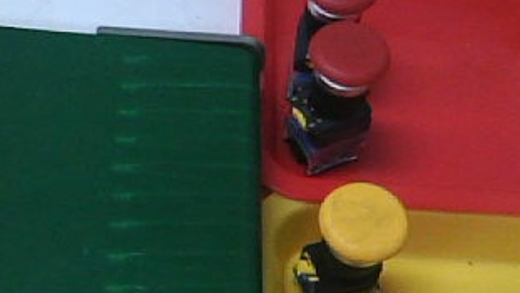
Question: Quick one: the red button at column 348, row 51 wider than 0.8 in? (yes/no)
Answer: yes

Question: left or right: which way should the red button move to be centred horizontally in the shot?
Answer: left

